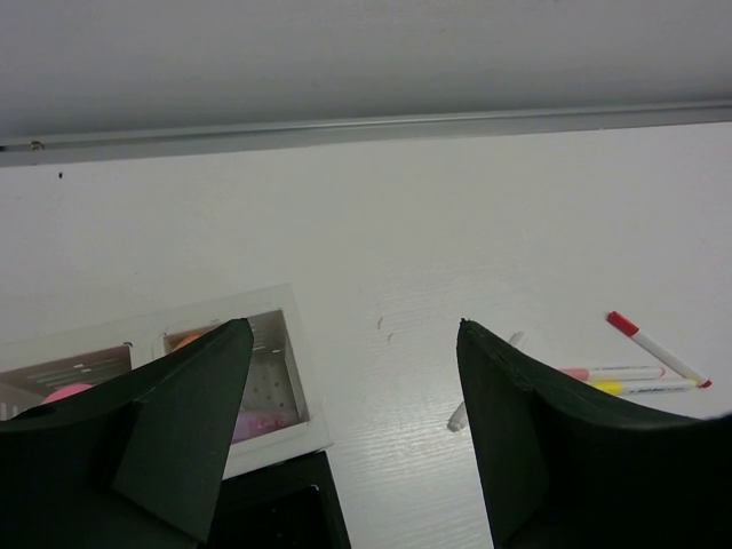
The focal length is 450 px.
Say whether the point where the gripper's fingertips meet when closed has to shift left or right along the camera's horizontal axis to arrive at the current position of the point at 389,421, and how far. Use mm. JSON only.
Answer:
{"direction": "right", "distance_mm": 24}

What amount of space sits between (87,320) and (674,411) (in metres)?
0.573

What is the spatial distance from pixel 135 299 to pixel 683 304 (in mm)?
585

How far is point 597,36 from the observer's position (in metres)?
0.547

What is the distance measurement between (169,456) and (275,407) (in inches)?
11.23

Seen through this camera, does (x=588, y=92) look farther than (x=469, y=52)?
Yes

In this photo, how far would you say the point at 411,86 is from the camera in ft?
1.813

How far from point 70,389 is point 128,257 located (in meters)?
0.211

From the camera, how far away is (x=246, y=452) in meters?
0.252

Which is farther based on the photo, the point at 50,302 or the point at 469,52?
the point at 469,52

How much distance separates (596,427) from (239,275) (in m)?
0.403

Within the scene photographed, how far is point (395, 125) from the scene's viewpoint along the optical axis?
1.842 feet

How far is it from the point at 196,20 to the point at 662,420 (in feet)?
1.587

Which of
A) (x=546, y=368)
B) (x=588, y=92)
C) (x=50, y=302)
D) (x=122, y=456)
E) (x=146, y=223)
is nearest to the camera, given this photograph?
(x=122, y=456)

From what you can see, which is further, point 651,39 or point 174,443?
point 651,39

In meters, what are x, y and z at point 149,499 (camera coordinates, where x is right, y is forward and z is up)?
(-0.042, 0.084, -0.042)

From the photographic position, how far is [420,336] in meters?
0.440

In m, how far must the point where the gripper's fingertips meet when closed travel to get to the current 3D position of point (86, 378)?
0.229

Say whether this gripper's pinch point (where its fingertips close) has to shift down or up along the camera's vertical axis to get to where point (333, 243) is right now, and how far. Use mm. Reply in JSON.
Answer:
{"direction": "up", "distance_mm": 51}

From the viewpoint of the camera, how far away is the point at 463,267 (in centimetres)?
47.9

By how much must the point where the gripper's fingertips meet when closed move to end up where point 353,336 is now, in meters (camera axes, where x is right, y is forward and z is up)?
(-0.009, 0.278, -0.040)

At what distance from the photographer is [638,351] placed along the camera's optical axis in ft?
1.566

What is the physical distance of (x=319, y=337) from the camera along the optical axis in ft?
1.382

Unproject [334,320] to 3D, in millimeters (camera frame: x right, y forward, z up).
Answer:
(-34, 430, -44)

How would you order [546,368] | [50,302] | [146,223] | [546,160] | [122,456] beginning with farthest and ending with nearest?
[546,160] > [146,223] > [50,302] > [546,368] > [122,456]

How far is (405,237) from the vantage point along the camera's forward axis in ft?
1.581

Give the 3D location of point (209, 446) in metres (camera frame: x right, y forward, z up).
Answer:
(-0.041, 0.114, -0.044)
